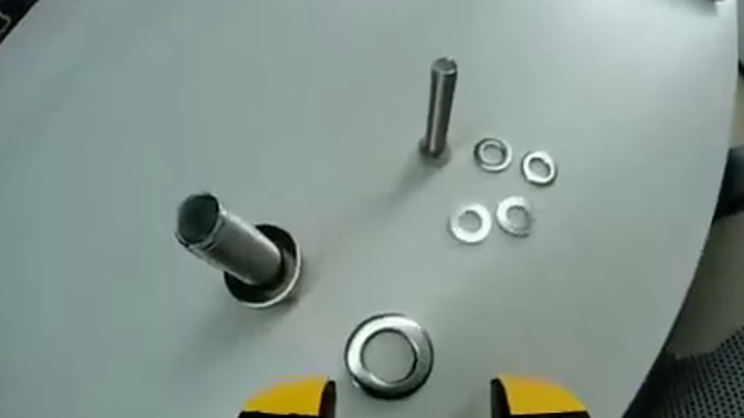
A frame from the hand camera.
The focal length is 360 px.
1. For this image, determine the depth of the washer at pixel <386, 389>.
Approximately 5.4 inches.
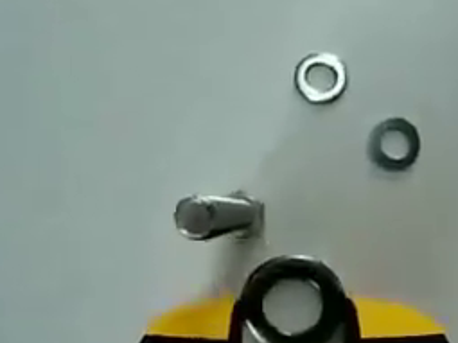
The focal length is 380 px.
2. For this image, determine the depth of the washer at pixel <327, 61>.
Approximately 5.6 inches.
